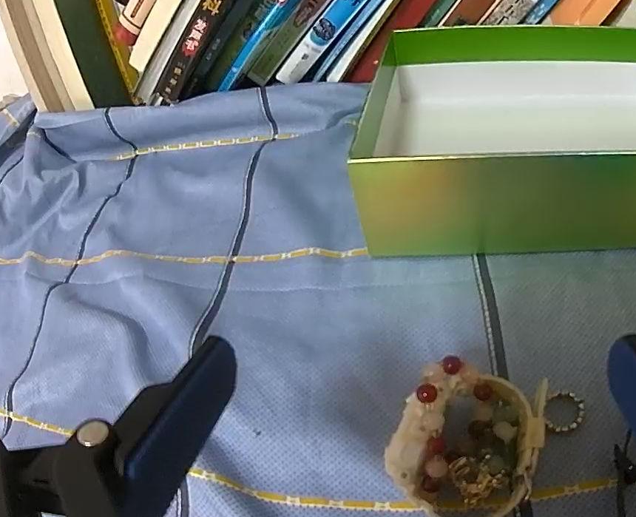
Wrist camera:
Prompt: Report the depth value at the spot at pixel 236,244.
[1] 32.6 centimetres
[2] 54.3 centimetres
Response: 1

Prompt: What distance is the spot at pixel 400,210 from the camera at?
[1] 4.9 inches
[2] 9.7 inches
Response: 2

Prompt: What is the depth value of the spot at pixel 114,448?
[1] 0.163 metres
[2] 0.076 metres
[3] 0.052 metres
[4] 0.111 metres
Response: 2

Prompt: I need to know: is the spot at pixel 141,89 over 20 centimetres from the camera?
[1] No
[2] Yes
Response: 2

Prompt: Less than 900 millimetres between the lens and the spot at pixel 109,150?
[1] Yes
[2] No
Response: 1

